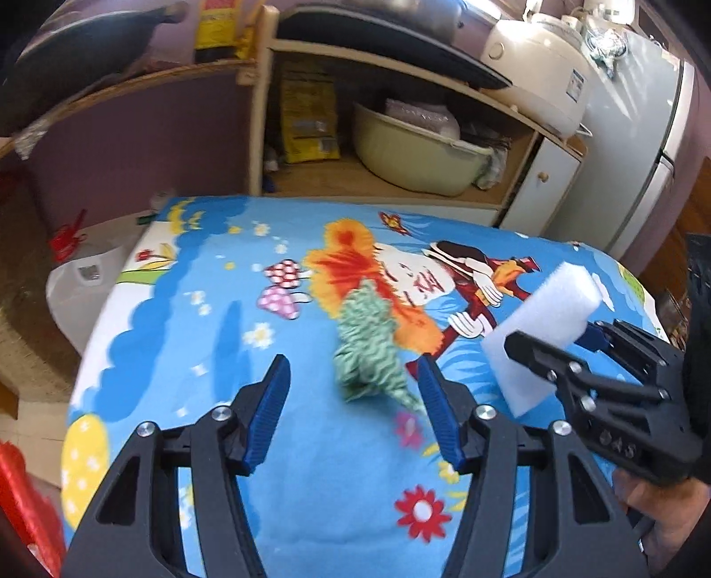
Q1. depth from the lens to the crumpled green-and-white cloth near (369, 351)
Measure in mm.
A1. I'd say 156 millimetres.

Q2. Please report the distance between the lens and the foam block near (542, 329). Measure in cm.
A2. Estimated at 12.5 centimetres.

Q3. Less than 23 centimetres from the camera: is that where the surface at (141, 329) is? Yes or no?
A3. Yes.

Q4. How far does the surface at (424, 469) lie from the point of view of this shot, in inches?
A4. 5.5 inches, roughly.

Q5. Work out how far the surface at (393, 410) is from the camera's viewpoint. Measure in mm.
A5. Roughly 166 millimetres from the viewpoint.

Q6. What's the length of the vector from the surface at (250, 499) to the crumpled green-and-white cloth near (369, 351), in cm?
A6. Somewhere around 11.2 centimetres.

